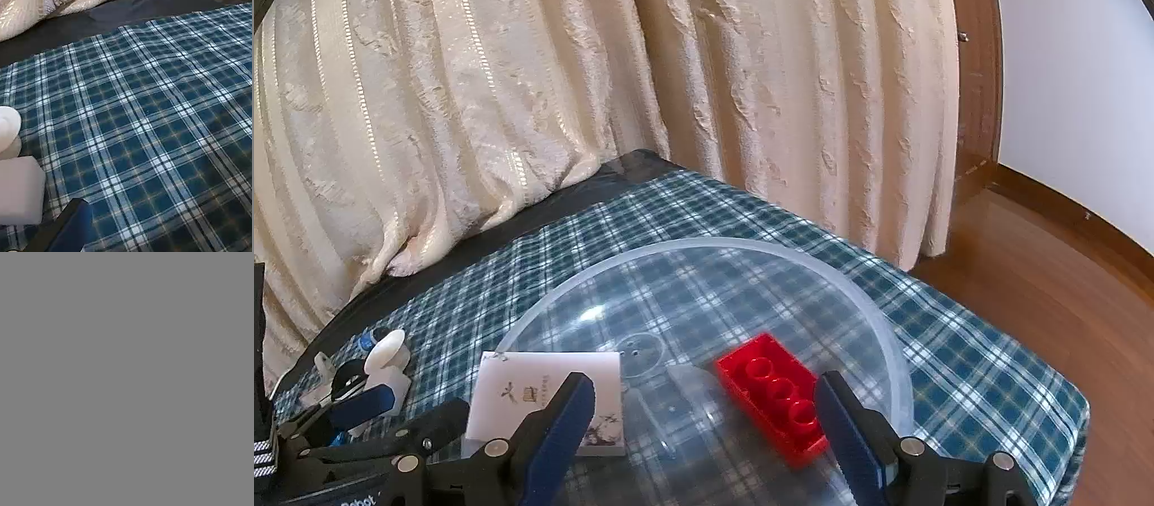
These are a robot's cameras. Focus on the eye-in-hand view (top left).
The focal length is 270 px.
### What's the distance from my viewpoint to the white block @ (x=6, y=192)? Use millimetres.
~153 mm

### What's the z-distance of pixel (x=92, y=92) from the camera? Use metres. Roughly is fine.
~0.25 m

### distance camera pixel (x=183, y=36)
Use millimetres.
~300 mm

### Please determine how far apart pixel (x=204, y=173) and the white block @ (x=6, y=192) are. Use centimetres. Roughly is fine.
~13 cm

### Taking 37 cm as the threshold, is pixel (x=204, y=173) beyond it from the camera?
no

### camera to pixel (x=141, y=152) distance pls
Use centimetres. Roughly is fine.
~19 cm

